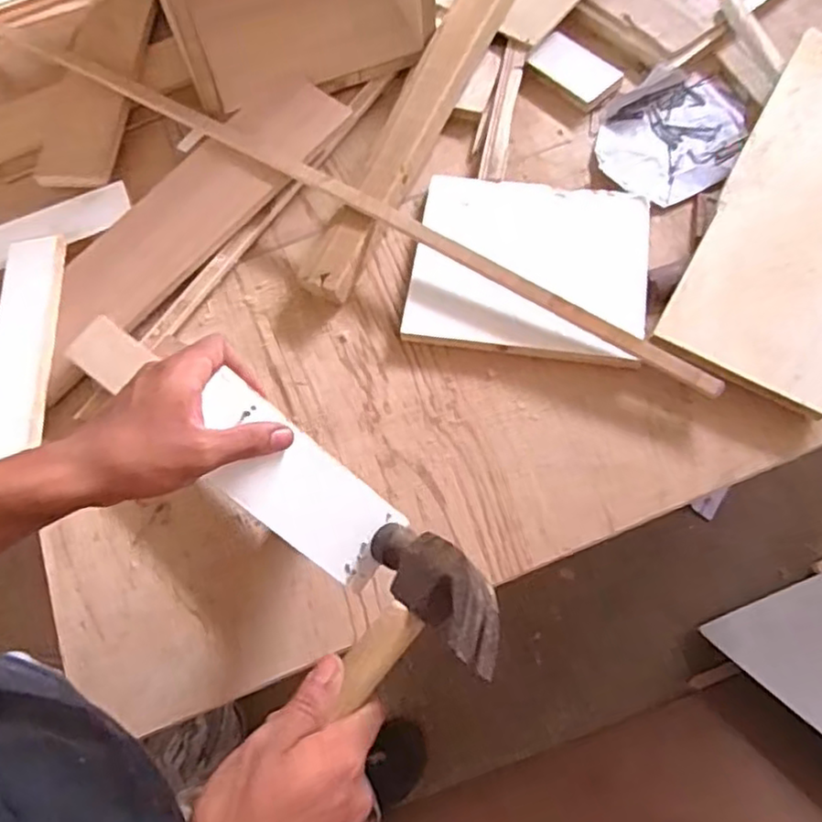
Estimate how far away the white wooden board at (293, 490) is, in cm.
44.7
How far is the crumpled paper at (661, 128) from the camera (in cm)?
76.6
